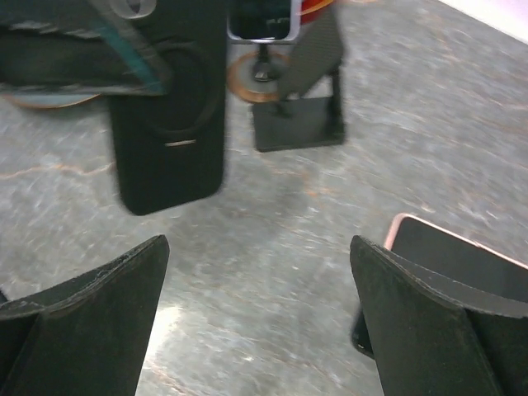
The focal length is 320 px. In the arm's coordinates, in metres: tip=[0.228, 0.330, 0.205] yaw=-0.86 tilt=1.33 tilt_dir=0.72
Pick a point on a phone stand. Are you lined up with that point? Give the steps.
Phone stand: at (303, 123)
Where the gripper would land if lowered vertically: (261, 305)
Offset right in the image: about 0.052 m
Offset up in the image: about 0.214 m
Image right, in the arm's axes = (cos(yaw), sin(yaw)) = (cos(-0.86), sin(-0.86)) = (0.652, -0.758)
Image up, in the arm's axes = (-sin(yaw), cos(yaw)) = (0.758, 0.652)
Move = offset right * image right + offset up * image up = 0.052 * (0.652, -0.758) + 0.214 * (0.758, 0.652) = (0.196, 0.100) m
Target = tip + move = (0.228, 0.330) + (0.196, 0.100) = (0.424, 0.430) m
Length of the move = sqrt(0.196^2 + 0.100^2) = 0.220 m
Lined up (within 0.02 m)? 0.220 >= 0.02, so no
